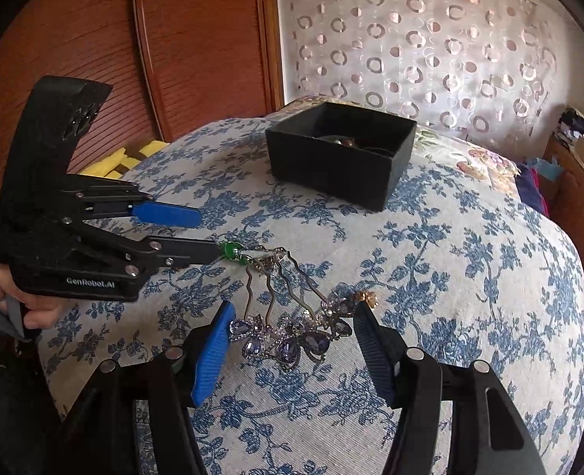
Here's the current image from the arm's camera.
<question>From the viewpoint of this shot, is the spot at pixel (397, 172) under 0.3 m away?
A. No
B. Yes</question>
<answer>B</answer>
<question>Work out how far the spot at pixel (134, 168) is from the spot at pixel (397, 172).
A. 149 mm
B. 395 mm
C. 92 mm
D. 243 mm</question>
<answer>B</answer>
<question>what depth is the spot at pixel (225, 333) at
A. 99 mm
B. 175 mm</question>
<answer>A</answer>
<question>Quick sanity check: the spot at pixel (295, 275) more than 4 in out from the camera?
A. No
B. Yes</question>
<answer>B</answer>
